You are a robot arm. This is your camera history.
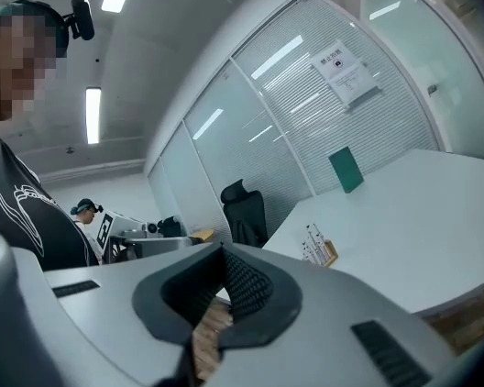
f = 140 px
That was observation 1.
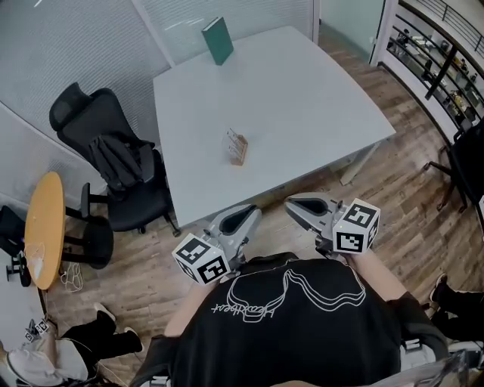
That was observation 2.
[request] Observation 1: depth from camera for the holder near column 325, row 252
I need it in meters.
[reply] Its depth is about 0.39 m.
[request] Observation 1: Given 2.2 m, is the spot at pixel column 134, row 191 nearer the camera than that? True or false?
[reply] False
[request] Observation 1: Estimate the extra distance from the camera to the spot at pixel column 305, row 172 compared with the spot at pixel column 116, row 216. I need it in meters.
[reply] Roughly 0.96 m.
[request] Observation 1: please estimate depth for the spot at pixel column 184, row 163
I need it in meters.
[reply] It's 2.03 m away.
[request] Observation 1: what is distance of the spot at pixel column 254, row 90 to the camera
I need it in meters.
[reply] Somewhere near 1.12 m.
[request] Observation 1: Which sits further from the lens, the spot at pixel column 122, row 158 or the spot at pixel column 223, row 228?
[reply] The spot at pixel column 122, row 158, by depth.
